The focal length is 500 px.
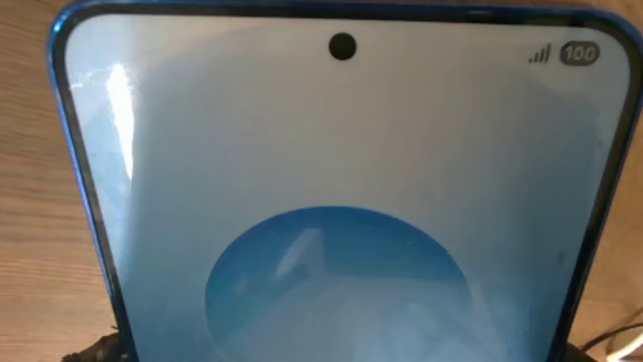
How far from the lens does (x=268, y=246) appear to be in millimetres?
72

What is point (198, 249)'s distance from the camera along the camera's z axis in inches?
2.89

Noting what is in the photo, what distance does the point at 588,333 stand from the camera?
0.47 m

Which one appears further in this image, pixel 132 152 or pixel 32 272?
pixel 32 272

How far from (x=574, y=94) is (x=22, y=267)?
0.662ft

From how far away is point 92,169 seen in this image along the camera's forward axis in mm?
69

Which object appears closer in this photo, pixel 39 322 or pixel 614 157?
pixel 614 157

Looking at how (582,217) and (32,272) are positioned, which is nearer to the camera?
(582,217)

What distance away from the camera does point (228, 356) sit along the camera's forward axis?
0.272 ft

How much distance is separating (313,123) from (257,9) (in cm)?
1.5

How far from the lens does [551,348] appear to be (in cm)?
7.8

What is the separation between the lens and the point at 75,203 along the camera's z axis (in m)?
0.18

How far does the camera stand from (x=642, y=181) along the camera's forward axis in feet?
1.00

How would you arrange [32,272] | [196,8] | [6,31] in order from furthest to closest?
[32,272], [6,31], [196,8]

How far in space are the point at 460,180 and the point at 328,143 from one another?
0.02 m

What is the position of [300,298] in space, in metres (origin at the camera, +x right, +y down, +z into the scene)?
(-0.003, 0.018, 0.076)

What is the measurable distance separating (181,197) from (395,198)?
30 millimetres

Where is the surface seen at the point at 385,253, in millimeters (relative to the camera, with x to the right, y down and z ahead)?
(9, 11, 72)

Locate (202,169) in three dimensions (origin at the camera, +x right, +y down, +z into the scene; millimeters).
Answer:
(-16, -2, 68)

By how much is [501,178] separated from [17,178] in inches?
6.34

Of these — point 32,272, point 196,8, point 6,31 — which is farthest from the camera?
point 32,272

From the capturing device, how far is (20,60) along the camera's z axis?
0.14 m

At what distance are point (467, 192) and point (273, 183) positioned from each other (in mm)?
26
